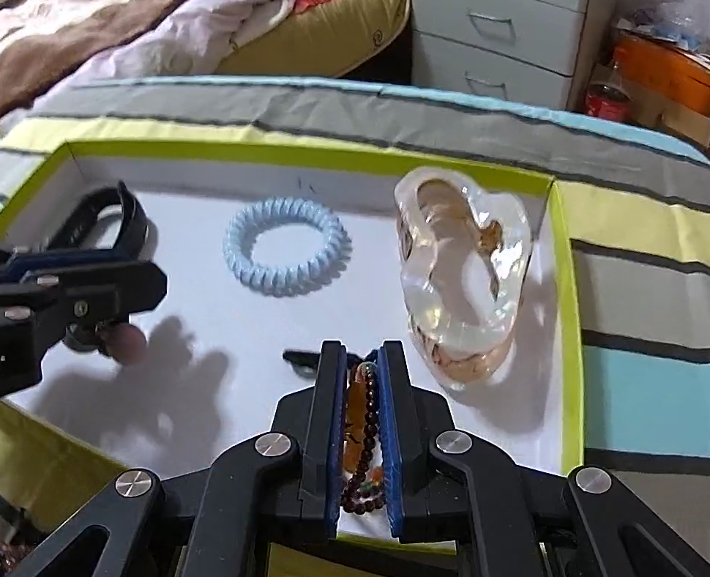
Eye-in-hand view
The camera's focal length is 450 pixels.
Would you say the surface at 7,367 lies more than 200 millimeters from where the camera is?
(a) No
(b) Yes
a
how much deeper in the frame is the surface at 604,86 than the surface at 676,429
(a) 2140 millimeters
(b) 669 millimeters
(c) 1196 millimeters
(d) 374 millimeters
b
Which one's further back, the surface at 524,495 or the surface at 662,414?
(a) the surface at 662,414
(b) the surface at 524,495
a
Tell me if the surface at 634,415 is beyond 220 millimeters from the camera.
(a) No
(b) Yes
a
